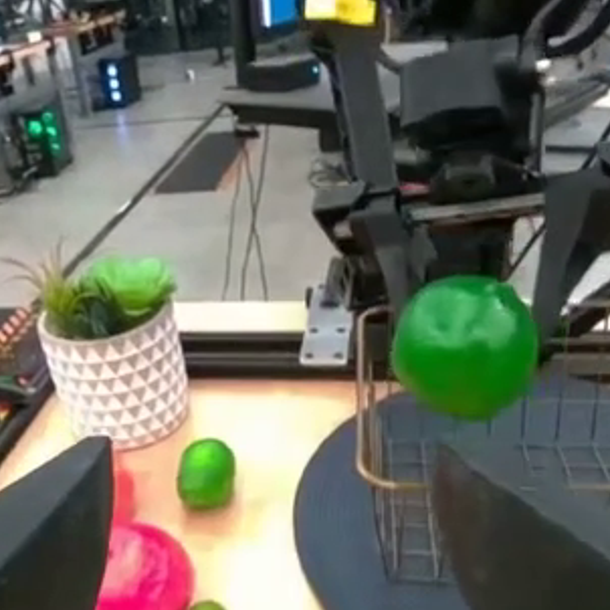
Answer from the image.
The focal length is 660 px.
estimated width of the lime at (x=209, y=465): 4.5 cm
